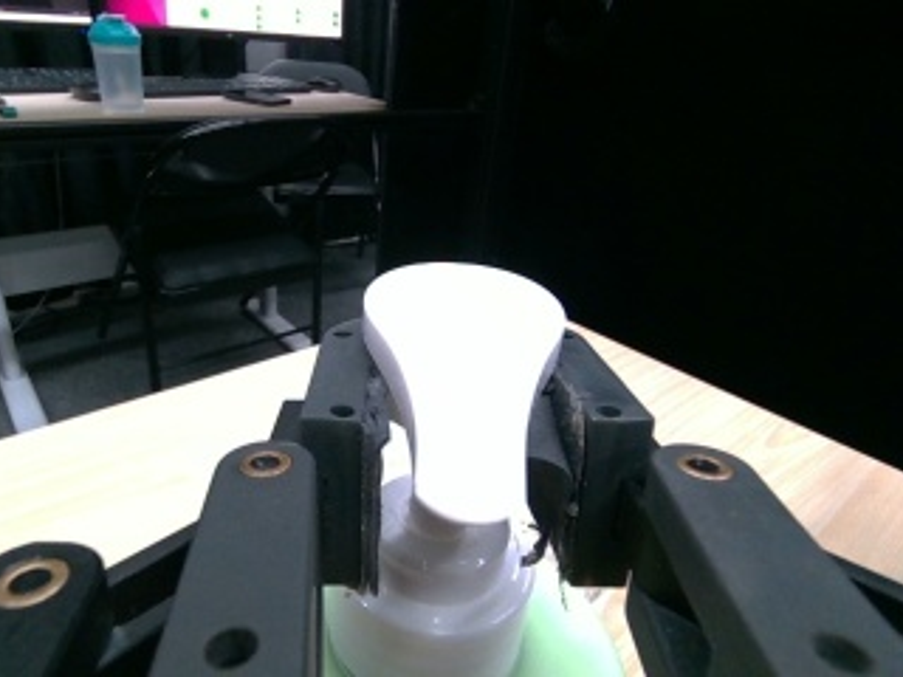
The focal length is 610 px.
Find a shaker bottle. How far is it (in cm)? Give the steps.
Position in the image: (119, 57)
Edge pixels: (93, 63), (138, 60)
Span in pixels = sqrt((138 - 93)^2 + (63 - 60)^2) = 45 px
Real span: about 8.1 cm
Depth = focal length * real span / span in pixels = 610 * 8.1 / 45 = 109.8 cm
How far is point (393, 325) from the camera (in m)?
0.097
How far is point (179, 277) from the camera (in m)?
1.293
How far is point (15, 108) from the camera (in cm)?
105.7
